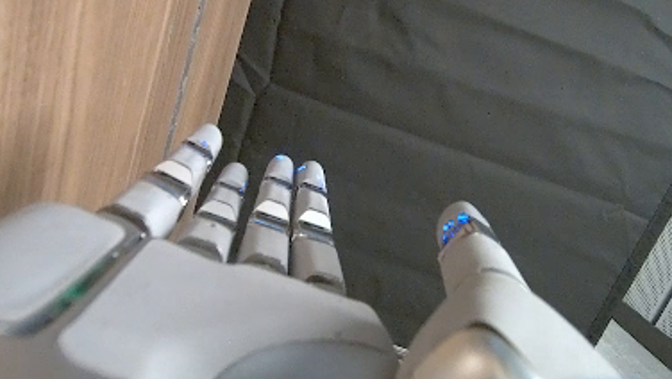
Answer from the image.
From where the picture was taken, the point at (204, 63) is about 45.6 cm away.
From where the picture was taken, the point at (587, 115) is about 69.8 cm away.
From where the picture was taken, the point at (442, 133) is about 69.4 cm away.
